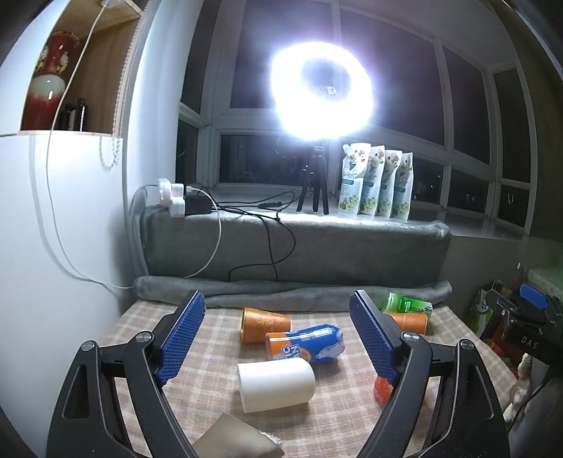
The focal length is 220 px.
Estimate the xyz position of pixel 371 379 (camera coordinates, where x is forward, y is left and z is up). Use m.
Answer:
(0.270, -0.154, -0.237)

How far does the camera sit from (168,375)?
0.062 metres

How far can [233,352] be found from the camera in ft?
1.088

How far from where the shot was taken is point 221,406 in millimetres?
223

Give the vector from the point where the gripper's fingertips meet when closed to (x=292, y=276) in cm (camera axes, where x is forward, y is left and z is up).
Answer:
(35.6, -3.4, -6.1)

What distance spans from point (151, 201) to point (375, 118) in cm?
124.8

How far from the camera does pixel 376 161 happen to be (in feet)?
1.950

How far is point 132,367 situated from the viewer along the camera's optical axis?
0.166ft

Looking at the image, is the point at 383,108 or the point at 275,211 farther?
the point at 383,108

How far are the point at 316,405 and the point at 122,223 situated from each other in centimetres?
55.6

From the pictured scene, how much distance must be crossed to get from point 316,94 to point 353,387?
64.5cm

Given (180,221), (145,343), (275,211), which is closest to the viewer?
(145,343)

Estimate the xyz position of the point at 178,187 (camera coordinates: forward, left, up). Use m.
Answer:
(0.447, 0.224, 0.106)

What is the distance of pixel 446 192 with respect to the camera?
3.839 feet

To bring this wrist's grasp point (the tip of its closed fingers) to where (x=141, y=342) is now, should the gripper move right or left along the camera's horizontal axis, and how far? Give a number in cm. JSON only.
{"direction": "left", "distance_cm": 5.3}

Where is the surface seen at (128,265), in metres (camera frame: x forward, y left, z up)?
(0.467, 0.390, -0.081)

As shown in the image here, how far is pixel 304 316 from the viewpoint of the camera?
0.443 metres

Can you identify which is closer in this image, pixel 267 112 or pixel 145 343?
pixel 145 343

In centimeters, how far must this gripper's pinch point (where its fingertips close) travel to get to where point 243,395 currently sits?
17.1

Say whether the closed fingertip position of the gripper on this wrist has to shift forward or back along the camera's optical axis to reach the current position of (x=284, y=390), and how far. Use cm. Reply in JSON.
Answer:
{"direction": "forward", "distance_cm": 8.3}

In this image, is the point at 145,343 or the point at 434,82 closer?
the point at 145,343

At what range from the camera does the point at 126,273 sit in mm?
459

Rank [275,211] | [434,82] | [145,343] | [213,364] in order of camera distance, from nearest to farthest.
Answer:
[145,343], [213,364], [275,211], [434,82]

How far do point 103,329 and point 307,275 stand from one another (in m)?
0.501

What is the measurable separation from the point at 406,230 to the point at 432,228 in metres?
0.103

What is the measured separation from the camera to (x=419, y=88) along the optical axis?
99.6cm

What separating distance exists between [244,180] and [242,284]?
860 mm
